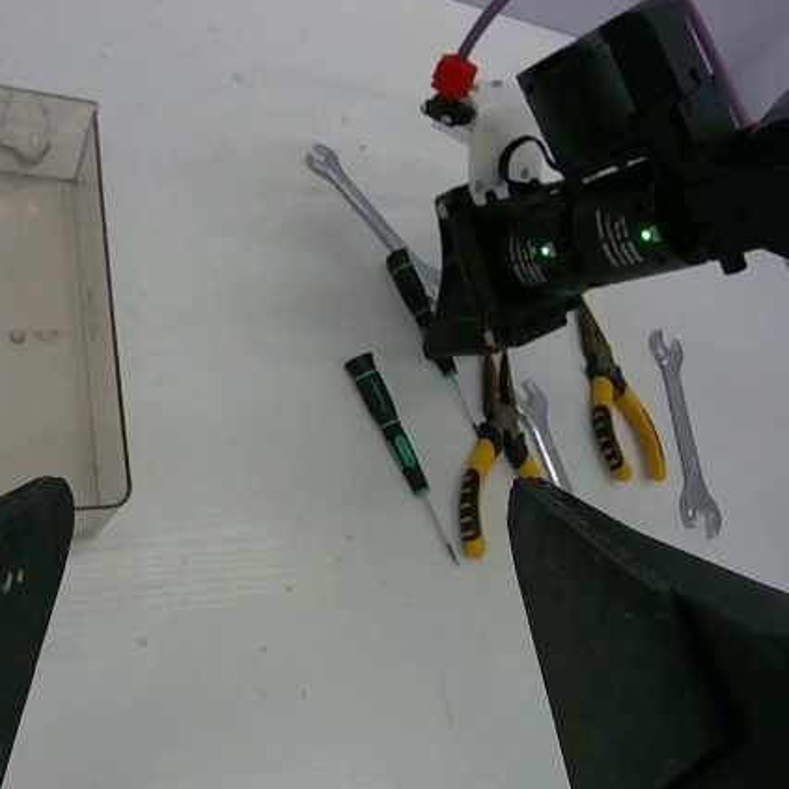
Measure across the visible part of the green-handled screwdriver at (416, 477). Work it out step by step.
Real size ~ 14.5 cm
Endpoints: (356, 356), (458, 560)
Size in the image = sqrt((458 - 356)**2 + (560 - 356)**2) = 228 px
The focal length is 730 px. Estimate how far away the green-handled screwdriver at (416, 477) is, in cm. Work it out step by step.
Distance from the camera = focal length * real size / size in the image = 730 * 14.5 / 228 = 46.4 cm
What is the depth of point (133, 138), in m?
0.470
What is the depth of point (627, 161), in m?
0.331
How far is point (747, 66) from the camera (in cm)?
87.8
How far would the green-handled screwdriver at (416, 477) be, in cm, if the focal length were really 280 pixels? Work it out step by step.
Distance from the camera = focal length * real size / size in the image = 280 * 14.5 / 228 = 17.8 cm
